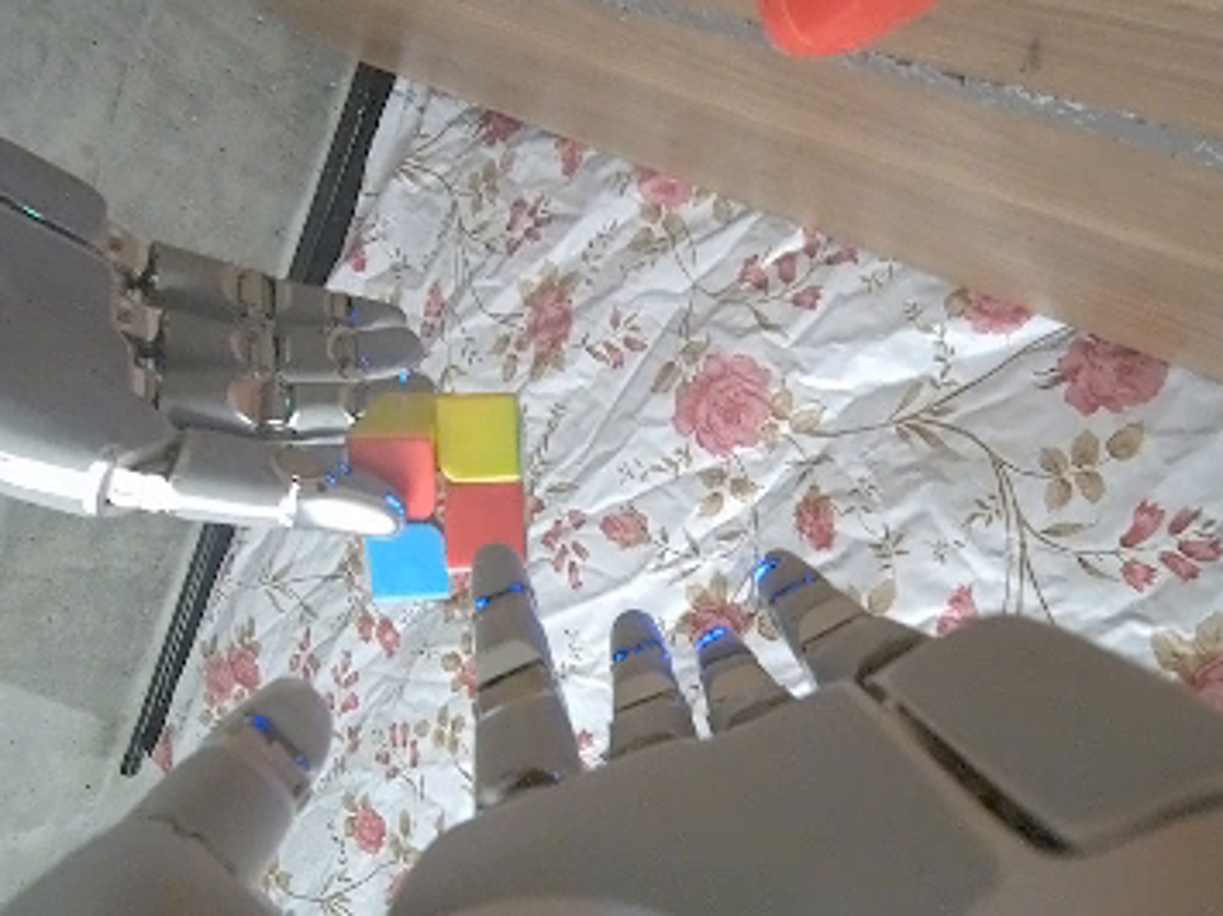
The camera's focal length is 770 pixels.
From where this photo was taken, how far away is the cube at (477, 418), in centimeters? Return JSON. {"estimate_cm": 23.4}
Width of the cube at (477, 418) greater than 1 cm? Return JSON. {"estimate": true}
